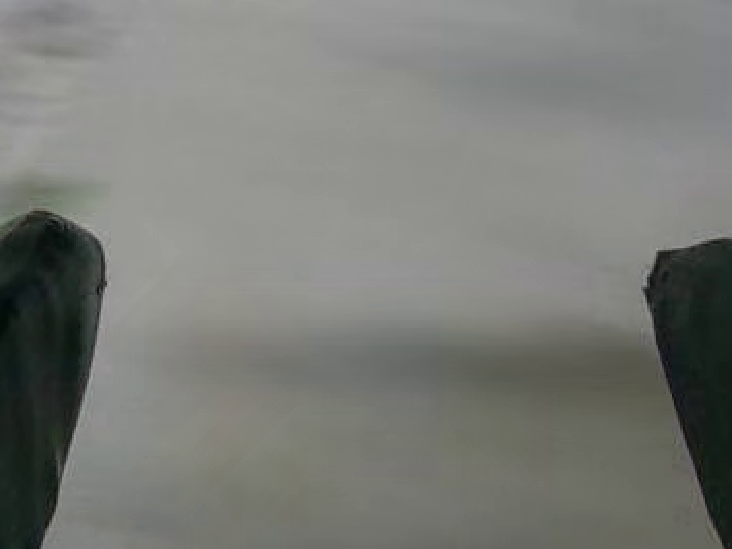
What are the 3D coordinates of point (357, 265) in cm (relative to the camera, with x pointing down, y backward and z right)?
(-0.2, -14.9, -0.2)

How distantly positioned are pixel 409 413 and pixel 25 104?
429mm

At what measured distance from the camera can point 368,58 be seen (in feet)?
0.647

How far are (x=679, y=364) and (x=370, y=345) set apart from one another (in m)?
0.051

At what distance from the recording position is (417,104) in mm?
181

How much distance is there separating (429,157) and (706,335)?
84mm

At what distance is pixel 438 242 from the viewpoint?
148 millimetres

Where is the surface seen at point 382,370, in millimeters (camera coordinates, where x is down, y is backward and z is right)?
(15, -133, 2)

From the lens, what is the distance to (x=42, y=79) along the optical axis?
510mm

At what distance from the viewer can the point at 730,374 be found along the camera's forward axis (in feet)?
0.286

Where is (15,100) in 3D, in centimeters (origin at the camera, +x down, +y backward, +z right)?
(-10.5, -48.5, -21.1)

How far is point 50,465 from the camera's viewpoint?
3.27 inches

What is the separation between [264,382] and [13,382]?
0.068 metres

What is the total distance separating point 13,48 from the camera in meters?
0.537

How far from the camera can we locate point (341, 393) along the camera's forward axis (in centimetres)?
13.4

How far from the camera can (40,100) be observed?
48.9 cm
